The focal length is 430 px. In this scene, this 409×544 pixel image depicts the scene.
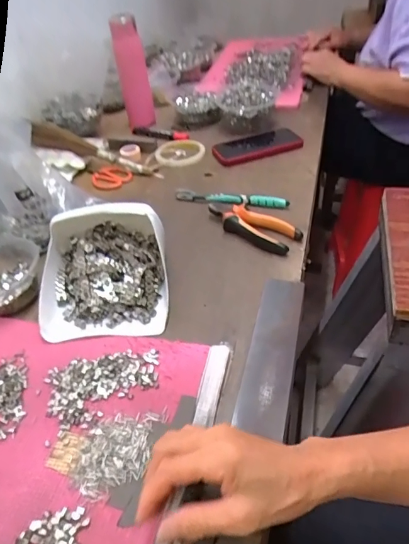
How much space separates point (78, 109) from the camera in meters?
0.904

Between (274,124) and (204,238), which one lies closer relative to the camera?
(204,238)

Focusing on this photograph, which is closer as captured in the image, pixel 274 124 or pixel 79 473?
pixel 79 473

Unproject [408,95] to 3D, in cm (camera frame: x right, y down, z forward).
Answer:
(45.5, -39.5, 96.4)

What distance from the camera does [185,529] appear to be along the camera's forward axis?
0.293 m

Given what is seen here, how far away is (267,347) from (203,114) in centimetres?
63.8

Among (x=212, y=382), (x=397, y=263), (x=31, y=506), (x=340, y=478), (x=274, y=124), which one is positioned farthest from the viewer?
(x=274, y=124)

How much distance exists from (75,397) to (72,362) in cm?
4.6

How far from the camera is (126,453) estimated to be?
385 millimetres

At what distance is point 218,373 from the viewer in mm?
438

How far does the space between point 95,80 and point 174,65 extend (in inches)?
9.16

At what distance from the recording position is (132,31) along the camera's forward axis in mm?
830

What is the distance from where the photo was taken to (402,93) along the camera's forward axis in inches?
38.06

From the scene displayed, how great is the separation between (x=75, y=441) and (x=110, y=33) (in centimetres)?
80.9

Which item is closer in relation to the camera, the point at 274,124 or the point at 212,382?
the point at 212,382

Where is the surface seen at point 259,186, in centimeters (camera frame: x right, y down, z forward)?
(9.6, -14.9, 75.2)

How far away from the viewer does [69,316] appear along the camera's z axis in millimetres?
518

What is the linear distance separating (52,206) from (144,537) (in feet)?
1.587

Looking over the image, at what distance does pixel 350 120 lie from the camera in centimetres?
111.4

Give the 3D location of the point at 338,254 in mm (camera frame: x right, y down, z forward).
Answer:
(454, -61, 1465)

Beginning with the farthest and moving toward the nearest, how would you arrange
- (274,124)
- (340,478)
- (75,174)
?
(274,124)
(75,174)
(340,478)

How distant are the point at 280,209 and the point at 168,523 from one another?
19.11 inches

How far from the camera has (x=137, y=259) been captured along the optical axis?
1.798 ft
